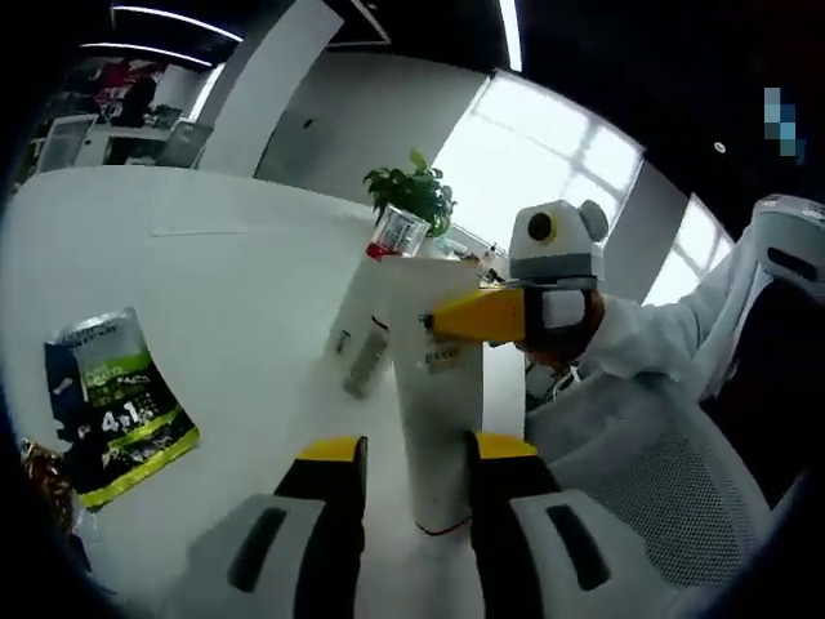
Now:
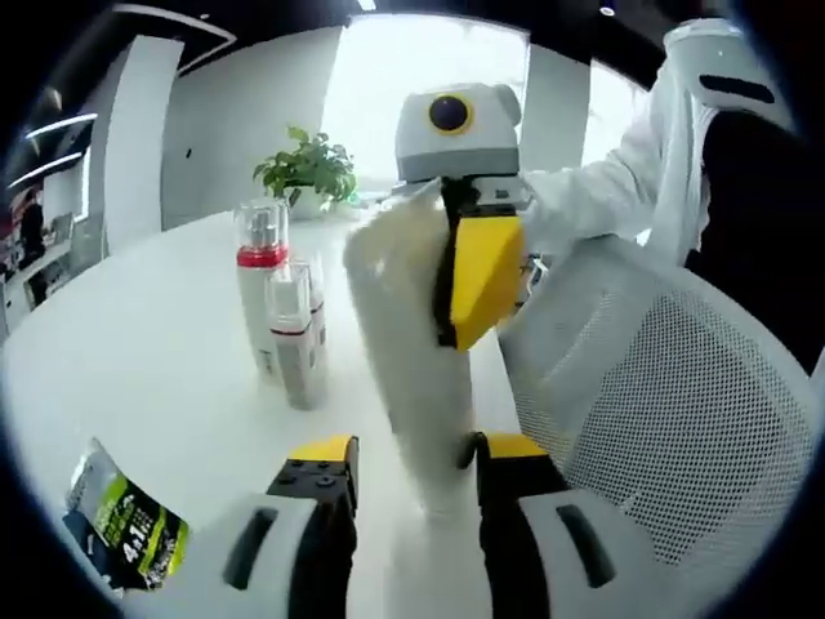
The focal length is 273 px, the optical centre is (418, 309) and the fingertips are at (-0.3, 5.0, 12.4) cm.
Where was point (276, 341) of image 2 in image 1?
[370, 328]
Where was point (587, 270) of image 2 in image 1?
[617, 387]
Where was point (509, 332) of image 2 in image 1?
[533, 416]
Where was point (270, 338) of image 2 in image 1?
[364, 324]
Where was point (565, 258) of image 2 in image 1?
[602, 374]
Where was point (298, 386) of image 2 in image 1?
[363, 374]
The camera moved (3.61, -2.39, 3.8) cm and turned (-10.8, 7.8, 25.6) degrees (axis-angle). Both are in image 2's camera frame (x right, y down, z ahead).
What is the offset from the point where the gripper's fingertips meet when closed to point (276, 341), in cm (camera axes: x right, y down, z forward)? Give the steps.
In image 1: (370, 328)
Lens distortion: too large to triangulate
Estimated depth ≈ 17.2 cm
Right of the camera ≈ -10.0 cm
Down from the camera ≈ 2.2 cm
Offset = (right, down, depth) - fingertips = (-10.0, 2.2, 17.2) - (-0.3, 5.0, 12.4) = (-9.7, -2.8, 4.8) cm
Between the fingers? no
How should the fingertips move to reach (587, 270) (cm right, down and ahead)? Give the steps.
In image 1: (617, 387)
Lens distortion: too large to triangulate
Estimated depth ≈ 25.6 cm
Right of the camera ≈ 18.6 cm
Down from the camera ≈ -4.3 cm
Offset = (right, down, depth) - fingertips = (18.6, -4.3, 25.6) - (-0.3, 5.0, 12.4) = (18.9, -9.3, 13.2) cm
Between the fingers? no
